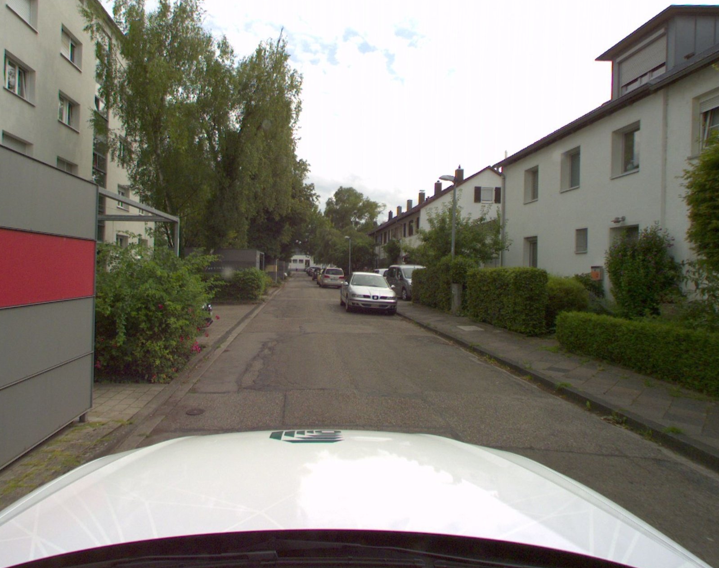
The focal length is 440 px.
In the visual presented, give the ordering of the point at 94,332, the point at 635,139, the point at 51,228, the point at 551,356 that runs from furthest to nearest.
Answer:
1. the point at 635,139
2. the point at 551,356
3. the point at 94,332
4. the point at 51,228

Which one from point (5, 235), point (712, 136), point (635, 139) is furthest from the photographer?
point (635, 139)

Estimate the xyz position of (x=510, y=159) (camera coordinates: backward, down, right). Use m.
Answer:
(-18.81, -5.10, 6.01)

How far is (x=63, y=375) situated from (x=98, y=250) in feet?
4.08

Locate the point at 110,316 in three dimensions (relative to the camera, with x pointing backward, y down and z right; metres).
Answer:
(-5.55, 0.44, -3.40)

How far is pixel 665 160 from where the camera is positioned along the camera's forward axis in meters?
11.8

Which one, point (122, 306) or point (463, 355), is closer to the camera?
point (122, 306)

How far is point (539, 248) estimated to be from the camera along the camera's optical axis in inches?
677

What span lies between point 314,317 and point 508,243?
8374mm

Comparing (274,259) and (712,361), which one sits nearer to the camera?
(712,361)

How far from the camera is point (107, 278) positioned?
6.18 m

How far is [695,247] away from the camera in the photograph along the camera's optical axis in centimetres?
627

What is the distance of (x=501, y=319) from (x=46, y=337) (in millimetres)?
10387

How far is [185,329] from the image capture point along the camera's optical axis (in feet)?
20.9

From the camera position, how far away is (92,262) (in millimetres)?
3910

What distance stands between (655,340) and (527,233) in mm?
12005

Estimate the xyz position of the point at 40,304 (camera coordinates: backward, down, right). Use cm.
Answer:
(-315, 17, -254)

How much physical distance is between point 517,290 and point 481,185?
2512cm

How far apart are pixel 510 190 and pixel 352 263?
32.9 m

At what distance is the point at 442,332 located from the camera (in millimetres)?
10955

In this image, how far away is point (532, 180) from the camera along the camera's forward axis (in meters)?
18.3

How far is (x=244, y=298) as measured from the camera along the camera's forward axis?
17908mm

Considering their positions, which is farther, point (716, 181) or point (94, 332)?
point (716, 181)
